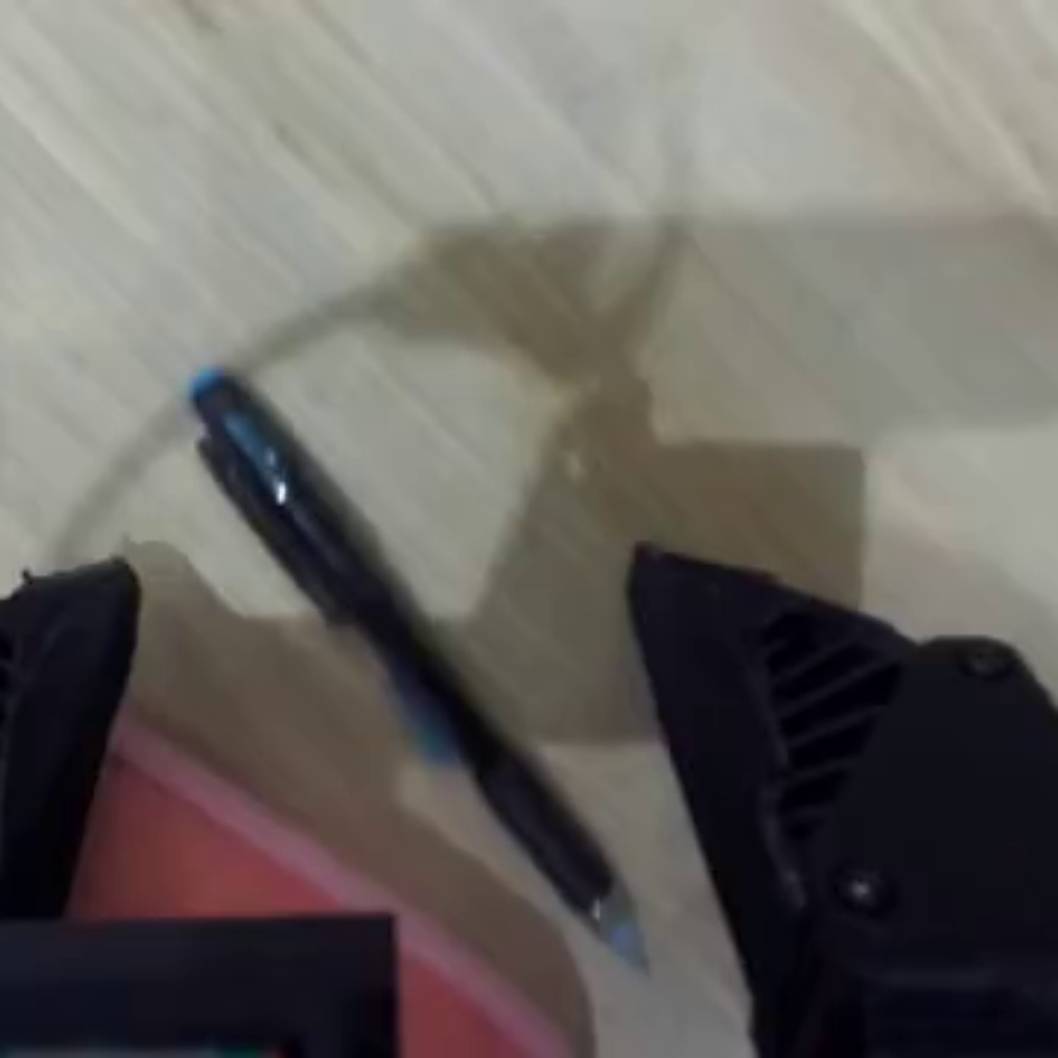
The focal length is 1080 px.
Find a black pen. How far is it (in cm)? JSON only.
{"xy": [263, 468], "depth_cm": 20.6}
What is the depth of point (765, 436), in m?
0.197
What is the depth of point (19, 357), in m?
0.220
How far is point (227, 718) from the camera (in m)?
0.225
